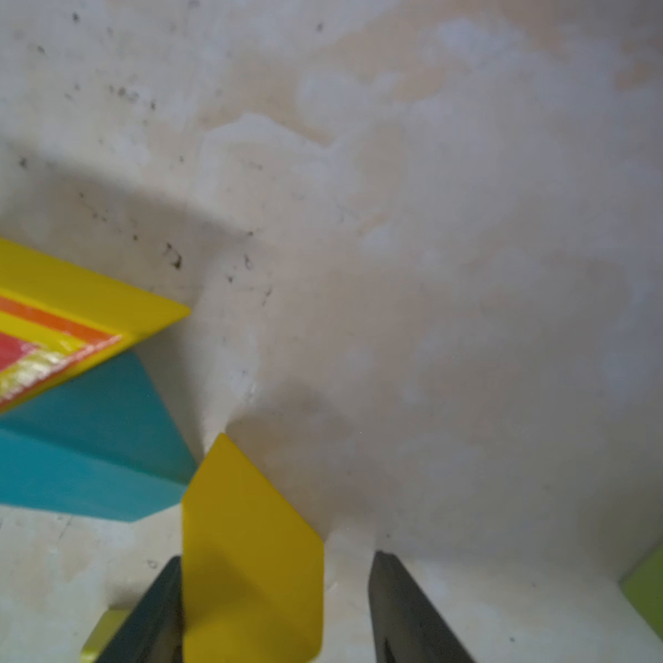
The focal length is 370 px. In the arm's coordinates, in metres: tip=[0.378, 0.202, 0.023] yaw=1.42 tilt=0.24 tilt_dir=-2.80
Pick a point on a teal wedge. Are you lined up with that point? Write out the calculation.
Teal wedge: pixel (72, 453)
Where the gripper would land: (288, 559)
Offset right in the image ~ -0.038 m
Offset up in the image ~ 0.038 m
Image right, in the arm's axes = (cos(yaw), sin(yaw)) = (cos(1.42), sin(1.42)) = (0.150, 0.989)
Image up, in the arm's axes = (-sin(yaw), cos(yaw)) = (-0.989, 0.150)
Move = offset right * image right + offset up * image up = -0.038 * (0.150, 0.989) + 0.038 * (-0.989, 0.150) = (-0.043, -0.032) m
Goal = tip + move = (0.378, 0.202) + (-0.043, -0.032) = (0.335, 0.170) m
Length of the move = sqrt((-0.043)**2 + (-0.032)**2) = 0.054 m
Lined up (within 0.02 m)? 0.054 >= 0.02, so no
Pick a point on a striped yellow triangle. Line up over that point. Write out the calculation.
Striped yellow triangle: pixel (2, 320)
Where the gripper would land: (288, 559)
Offset right in the image ~ -0.050 m
Offset up in the image ~ 0.061 m
Image right, in the arm's axes = (cos(yaw), sin(yaw)) = (cos(1.42), sin(1.42)) = (0.150, 0.989)
Image up, in the arm's axes = (-sin(yaw), cos(yaw)) = (-0.989, 0.150)
Move = offset right * image right + offset up * image up = -0.050 * (0.150, 0.989) + 0.061 * (-0.989, 0.150) = (-0.068, -0.040) m
Goal = tip + move = (0.378, 0.202) + (-0.068, -0.040) = (0.310, 0.162) m
Length of the move = sqrt((-0.068)**2 + (-0.040)**2) = 0.079 m
Lined up already (within 0.02 m)? 0.079 >= 0.02, so no
